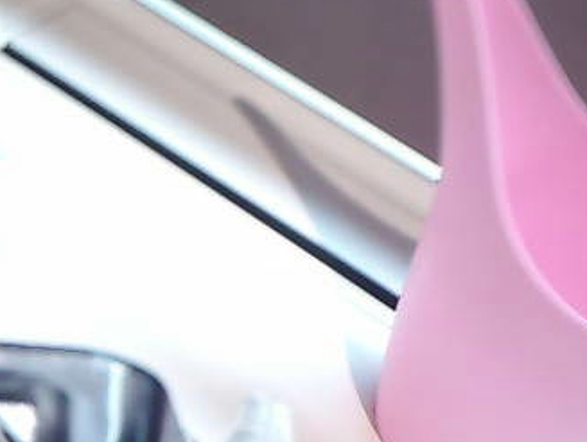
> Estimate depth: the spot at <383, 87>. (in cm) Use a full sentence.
The camera sees the spot at <383, 87> at a depth of 61.9 centimetres.
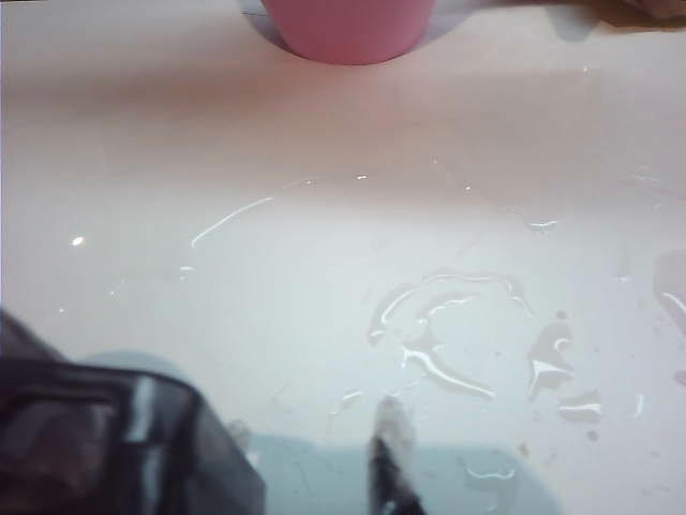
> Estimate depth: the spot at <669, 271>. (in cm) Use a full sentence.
The camera sees the spot at <669, 271> at a depth of 16.0 centimetres.
